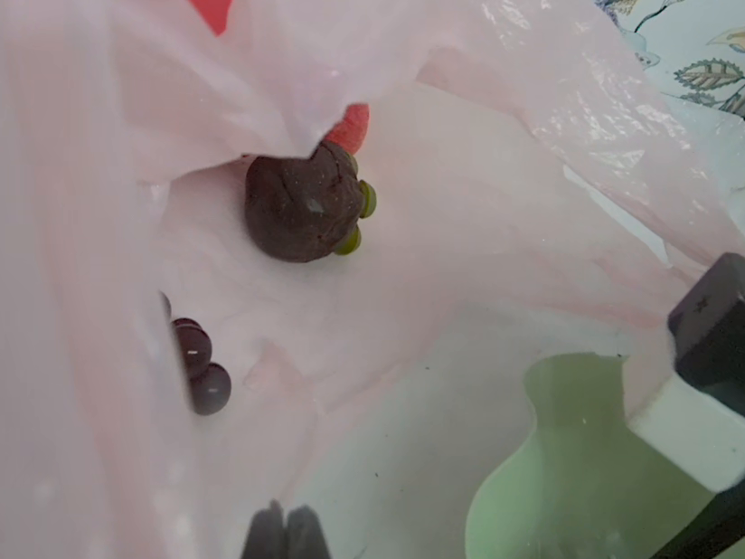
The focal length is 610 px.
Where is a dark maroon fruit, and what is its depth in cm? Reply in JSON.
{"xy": [304, 196], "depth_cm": 27.5}
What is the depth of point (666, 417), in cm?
15.1
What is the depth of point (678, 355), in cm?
14.8
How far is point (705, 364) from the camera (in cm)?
14.4
